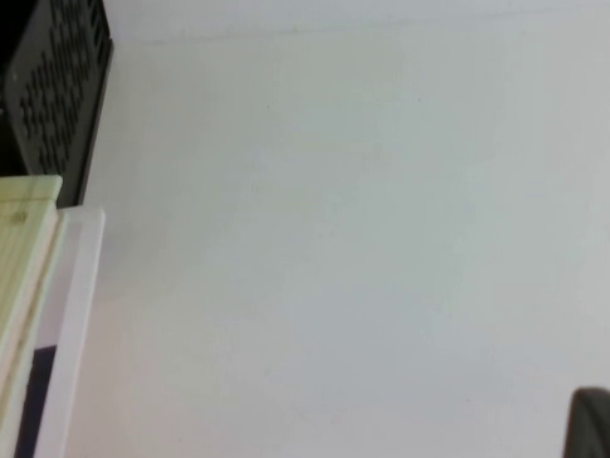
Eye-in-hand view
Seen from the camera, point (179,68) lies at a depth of 0.524 m.
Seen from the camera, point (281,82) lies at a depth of 0.503 m.
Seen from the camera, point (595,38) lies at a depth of 0.529 m.
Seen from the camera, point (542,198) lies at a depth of 0.396 m.
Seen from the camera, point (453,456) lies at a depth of 0.281 m.
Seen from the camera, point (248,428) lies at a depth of 0.295 m.
